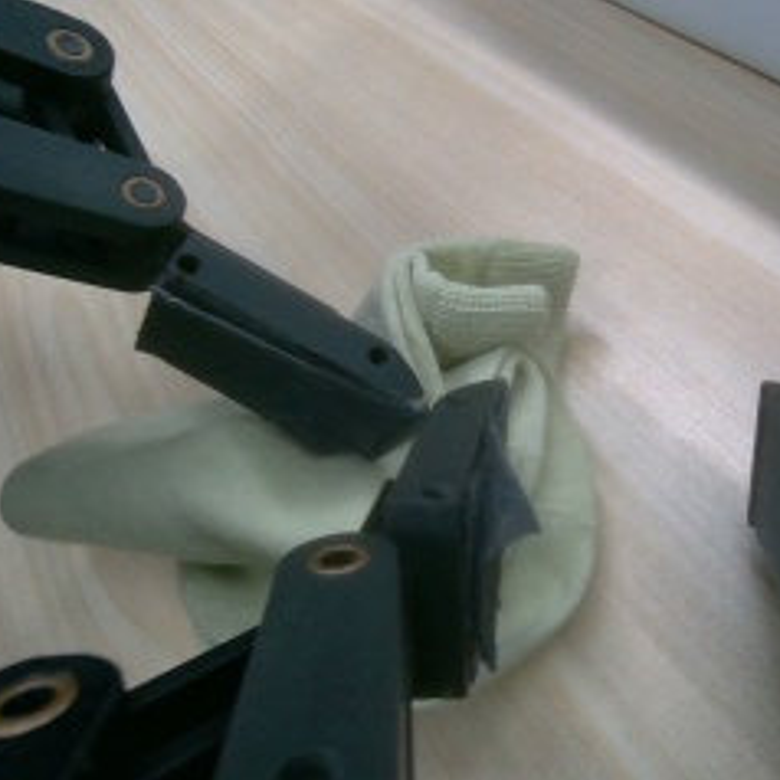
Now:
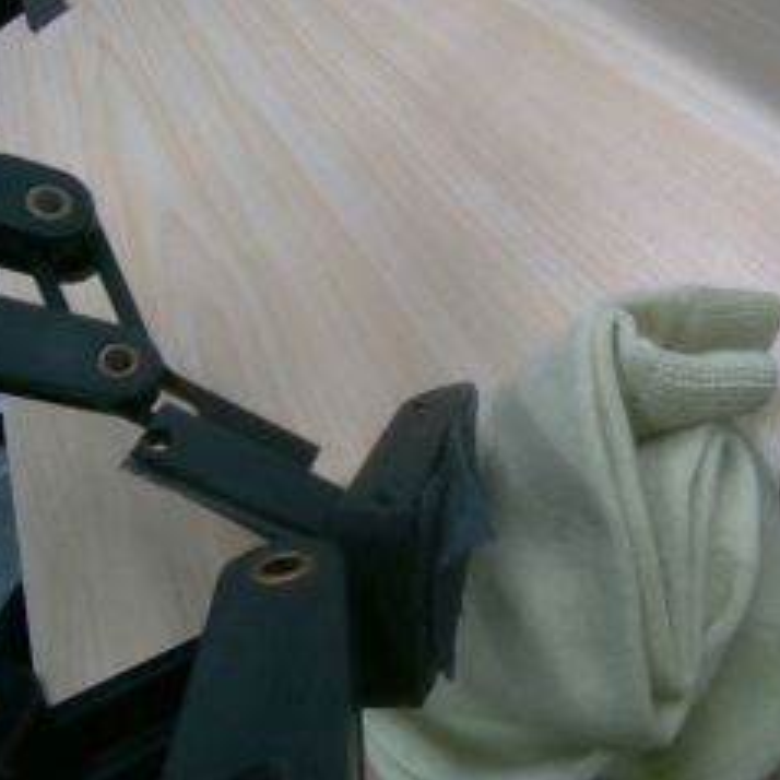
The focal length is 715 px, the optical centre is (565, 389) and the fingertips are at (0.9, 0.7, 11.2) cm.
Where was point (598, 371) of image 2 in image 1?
[401, 306]
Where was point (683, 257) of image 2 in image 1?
[506, 227]
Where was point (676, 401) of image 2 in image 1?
[462, 324]
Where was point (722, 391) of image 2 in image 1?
[500, 314]
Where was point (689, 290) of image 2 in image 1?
[489, 240]
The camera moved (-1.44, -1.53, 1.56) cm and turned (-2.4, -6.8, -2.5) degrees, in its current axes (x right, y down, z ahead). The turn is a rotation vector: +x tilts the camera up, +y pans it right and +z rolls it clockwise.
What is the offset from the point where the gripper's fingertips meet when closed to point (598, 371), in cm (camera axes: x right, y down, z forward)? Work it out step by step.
Same point in image 1: (401, 306)
Lens distortion: small
Without the rotation = (401, 306) rotated by (2.4, 6.8, 2.5) degrees = (492, 272)
Shift in x = 492 − 598 = -106 px
Pixels from centre = 492 − 565 = -73 px
Depth = (focal length × move right − pixels from centre × move ahead) / shift = (715 × (-1.44) − (-73) × 1.56) / (-106) = (-1029.6 − (-113.88)) / (-106) = -915.72 / (-106) = 8.6 cm
Right of the camera = (x − centre x) × depth / focal length = (598 − 565) × 8.6 / 715 = 0.4 cm
Down from the camera = (y − centre y) × depth / focal length = (371 − 389) × 8.6 / 715 = -0.2 cm
From the fingertips = (right, down, depth) − fingertips = (0.4, -0.2, 8.6) − (0.9, 0.7, 11.2) = (-0.5, -0.9, -2.6) cm
Between the fingers? maybe
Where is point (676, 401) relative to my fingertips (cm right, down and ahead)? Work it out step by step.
Same point in image 1: (462, 324)
Lens distortion: small
Without the rotation = (462, 324) rotated by (2.4, 6.8, 2.5) degrees = (551, 292)
Shift in x = 551 − 676 = -125 px
Pixels from centre = 551 − 565 = -14 px
Depth = (focal length × move right − pixels from centre × move ahead) / shift = (715 × (-1.44) − (-14) × 1.56) / (-125) = (-1029.6 − (-21.84)) / (-125) = -1007.76 / (-125) = 8.1 cm
Right of the camera = (x − centre x) × depth / focal length = (676 − 565) × 8.1 / 715 = 1.3 cm
Down from the camera = (y − centre y) × depth / focal length = (401 − 389) × 8.1 / 715 = 0.1 cm
From the fingertips = (right, down, depth) − fingertips = (1.3, 0.1, 8.1) − (0.9, 0.7, 11.2) = (0.4, -0.6, -3.1) cm
Between the fingers? maybe
